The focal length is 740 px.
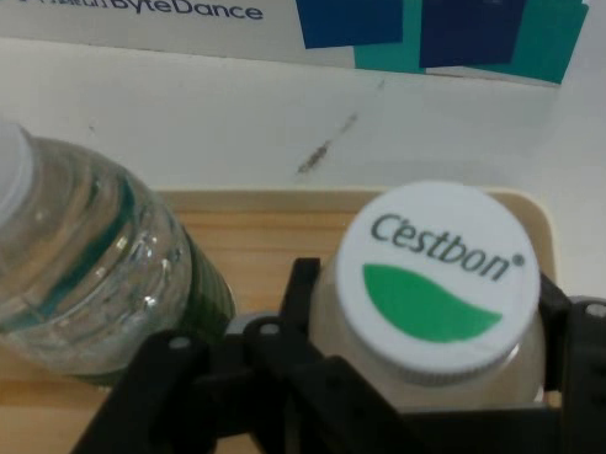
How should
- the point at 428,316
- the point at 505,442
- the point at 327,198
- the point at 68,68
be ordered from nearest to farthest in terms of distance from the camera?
the point at 505,442, the point at 428,316, the point at 327,198, the point at 68,68

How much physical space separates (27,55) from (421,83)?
0.209 meters

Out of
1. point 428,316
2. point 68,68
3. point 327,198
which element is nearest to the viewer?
point 428,316

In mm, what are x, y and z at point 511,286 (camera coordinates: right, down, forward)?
(40, 11, 144)

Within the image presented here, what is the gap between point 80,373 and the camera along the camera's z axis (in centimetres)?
21.3

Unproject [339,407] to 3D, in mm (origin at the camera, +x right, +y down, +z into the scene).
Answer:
(5, 26, 110)

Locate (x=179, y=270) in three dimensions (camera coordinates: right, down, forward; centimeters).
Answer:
(-3.7, 1.3, 22.2)

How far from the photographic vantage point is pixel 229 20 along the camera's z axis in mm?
350

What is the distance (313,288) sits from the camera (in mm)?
170

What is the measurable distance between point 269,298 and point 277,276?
0.43 inches

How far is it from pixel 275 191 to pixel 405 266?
0.608 feet

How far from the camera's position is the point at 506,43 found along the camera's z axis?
33.1 centimetres

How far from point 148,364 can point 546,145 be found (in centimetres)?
26.4

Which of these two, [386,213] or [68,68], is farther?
[68,68]

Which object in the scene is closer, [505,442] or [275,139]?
[505,442]

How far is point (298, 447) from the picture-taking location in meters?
0.121

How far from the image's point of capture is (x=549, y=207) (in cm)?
33.7

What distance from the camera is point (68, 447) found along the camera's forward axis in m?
0.314

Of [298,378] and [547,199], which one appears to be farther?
[547,199]

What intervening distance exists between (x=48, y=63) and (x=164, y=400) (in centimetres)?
31.6

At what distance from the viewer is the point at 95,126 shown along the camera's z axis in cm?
37.6

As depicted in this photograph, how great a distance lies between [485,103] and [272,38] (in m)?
0.107

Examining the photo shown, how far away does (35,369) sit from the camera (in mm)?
328
